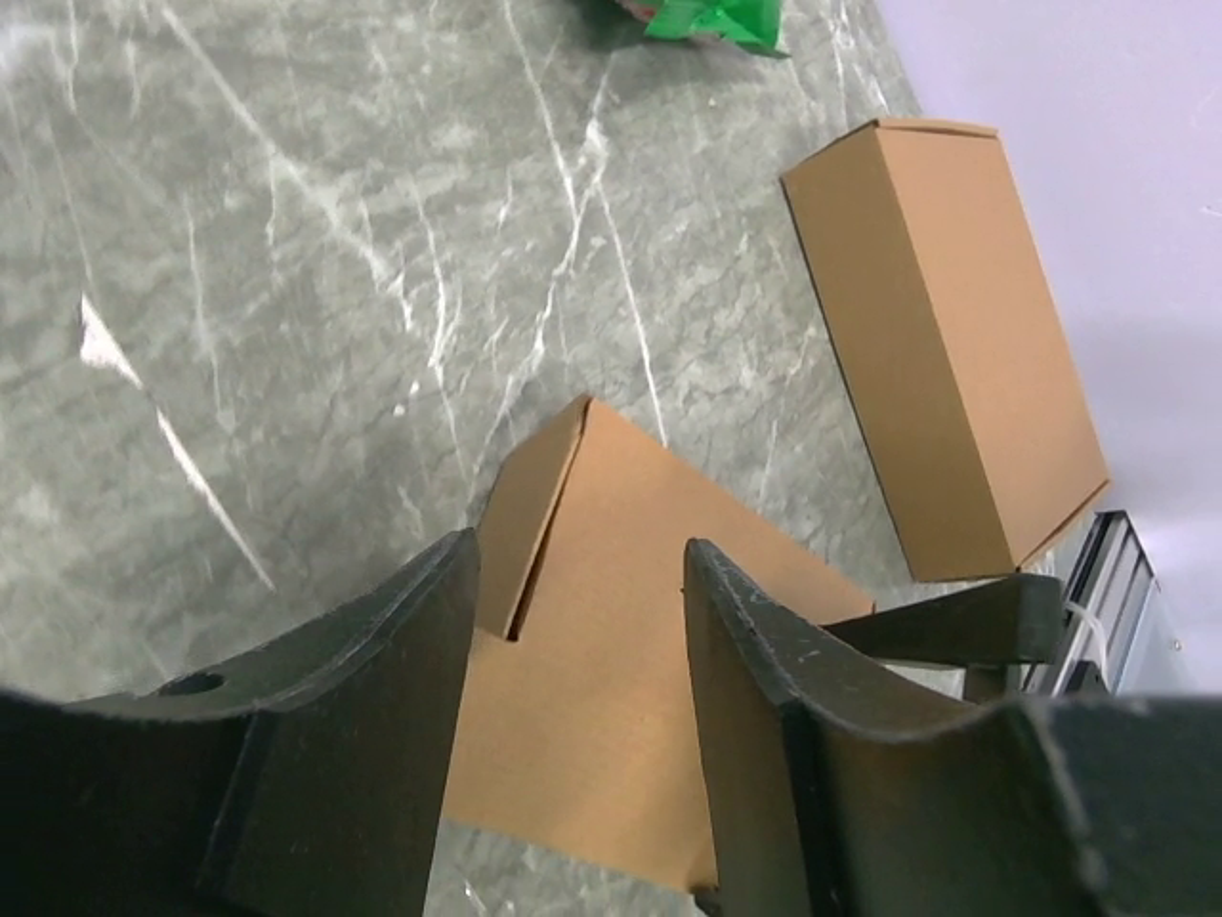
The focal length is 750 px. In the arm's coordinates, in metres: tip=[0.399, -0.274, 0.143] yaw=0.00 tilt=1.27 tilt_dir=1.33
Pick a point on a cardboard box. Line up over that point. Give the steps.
Cardboard box: at (923, 258)
Spot straight below the gripper: (357, 608)
Error right in the image ≈ 0.260 m
Error up in the image ≈ 0.202 m
Image right, in the arm's axes = (cos(yaw), sin(yaw)) = (cos(0.00), sin(0.00)) = (1.000, 0.000)
Image up, in the arm's axes = (-sin(yaw), cos(yaw)) = (0.000, 1.000)
Move = error right × image right + error up × image up = 0.260 × (1.000, 0.000) + 0.202 × (0.000, 1.000) = (0.260, 0.202) m
Goal = tip + move = (0.399, -0.274) + (0.260, 0.202) = (0.659, -0.072) m
Distance to move = √(0.260² + 0.202²) = 0.329 m
Lined up already (within 0.02 m)? 0.329 ≥ 0.02, so no
